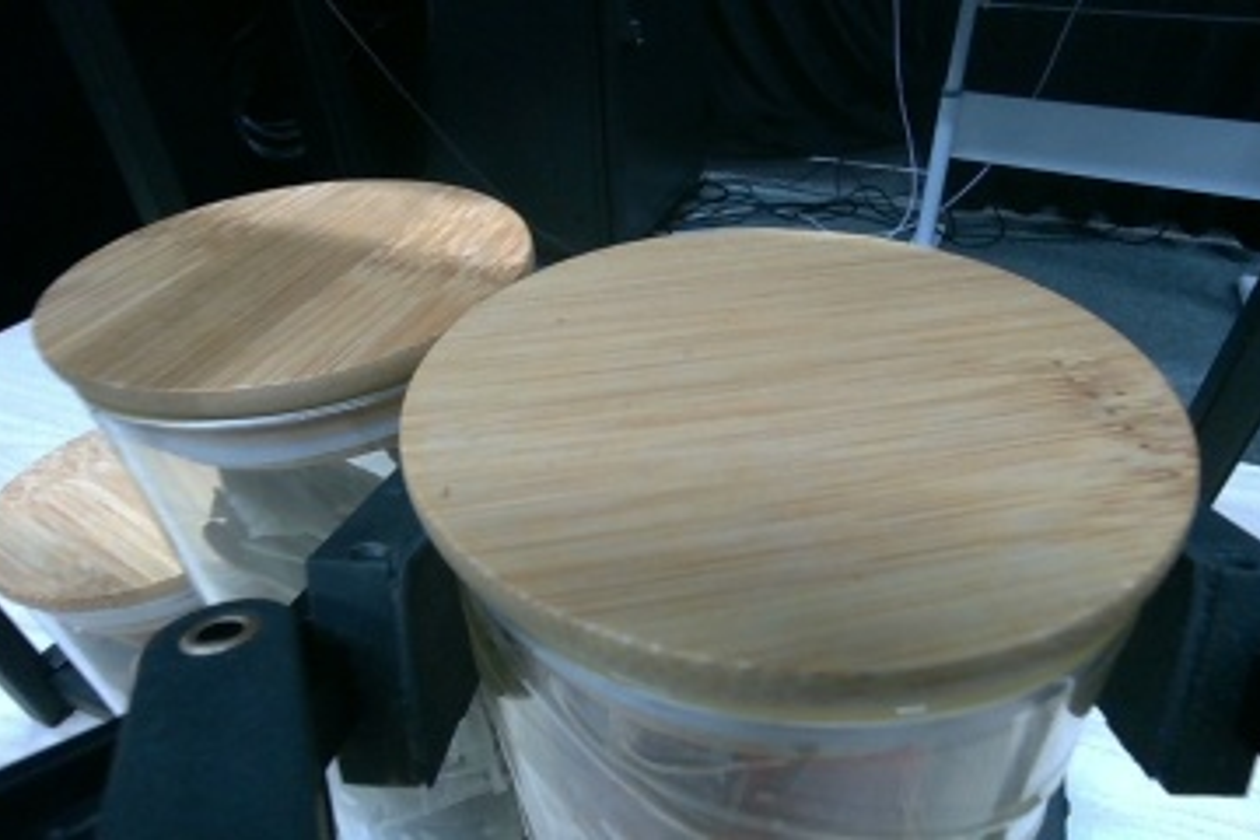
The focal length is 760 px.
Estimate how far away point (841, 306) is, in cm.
8.7
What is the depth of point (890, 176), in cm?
201.0
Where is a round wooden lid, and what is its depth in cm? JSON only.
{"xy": [75, 554], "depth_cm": 15.3}
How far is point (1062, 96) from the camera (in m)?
1.698
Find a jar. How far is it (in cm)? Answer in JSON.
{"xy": [236, 330], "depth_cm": 10.0}
